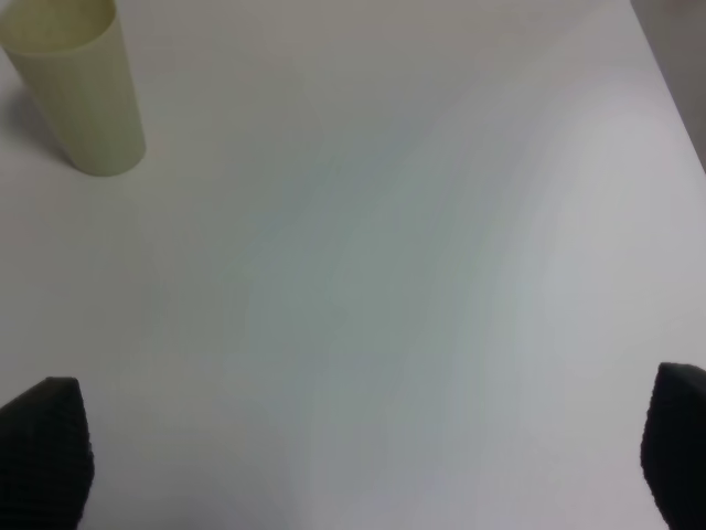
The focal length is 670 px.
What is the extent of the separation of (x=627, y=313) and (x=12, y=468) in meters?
0.414

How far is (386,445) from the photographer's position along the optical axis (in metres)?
0.371

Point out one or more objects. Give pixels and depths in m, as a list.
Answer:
- pale cup (77, 89): 0.395 m

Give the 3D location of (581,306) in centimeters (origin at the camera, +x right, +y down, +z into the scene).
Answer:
(14.8, 2.7, 44.1)

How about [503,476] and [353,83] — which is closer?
[503,476]

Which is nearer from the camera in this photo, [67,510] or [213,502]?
[67,510]

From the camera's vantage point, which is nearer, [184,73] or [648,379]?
[648,379]

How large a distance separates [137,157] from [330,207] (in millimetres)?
141

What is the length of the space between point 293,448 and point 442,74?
35.7 centimetres

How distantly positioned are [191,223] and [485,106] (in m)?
0.263

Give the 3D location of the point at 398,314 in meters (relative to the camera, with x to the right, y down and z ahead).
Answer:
(0.028, 0.031, 0.425)

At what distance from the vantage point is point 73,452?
0.111 m

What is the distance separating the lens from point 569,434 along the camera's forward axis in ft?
1.262

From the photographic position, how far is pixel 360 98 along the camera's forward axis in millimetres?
551

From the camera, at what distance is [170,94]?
1.751ft

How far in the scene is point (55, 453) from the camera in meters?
0.104

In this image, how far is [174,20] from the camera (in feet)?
1.940

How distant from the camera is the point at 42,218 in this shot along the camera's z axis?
44.8 centimetres
